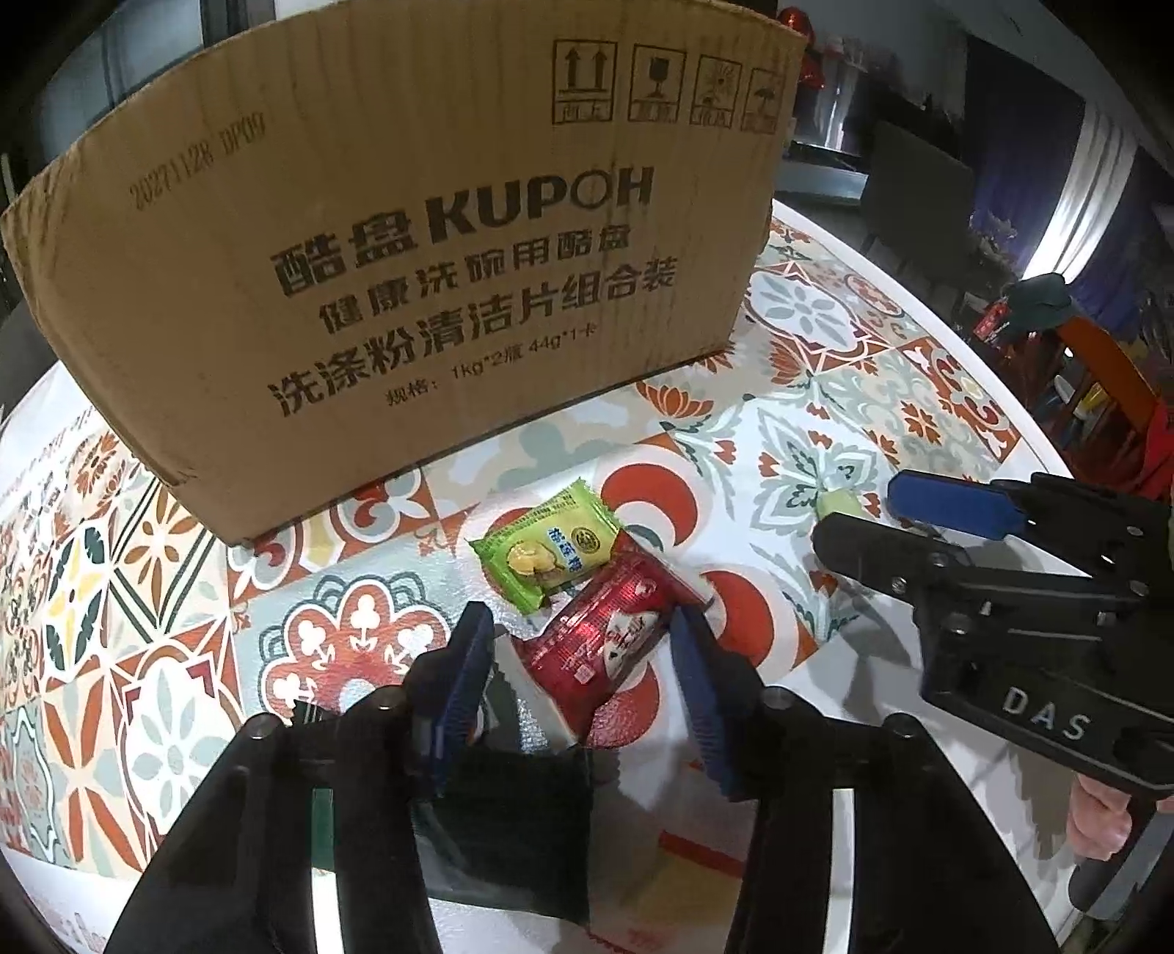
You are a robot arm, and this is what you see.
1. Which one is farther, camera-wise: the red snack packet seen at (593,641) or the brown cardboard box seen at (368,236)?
red snack packet
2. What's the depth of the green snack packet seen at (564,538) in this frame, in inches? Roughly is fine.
5
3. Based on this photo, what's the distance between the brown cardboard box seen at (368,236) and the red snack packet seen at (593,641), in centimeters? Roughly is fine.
11
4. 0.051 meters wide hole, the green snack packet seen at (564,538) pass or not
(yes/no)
yes
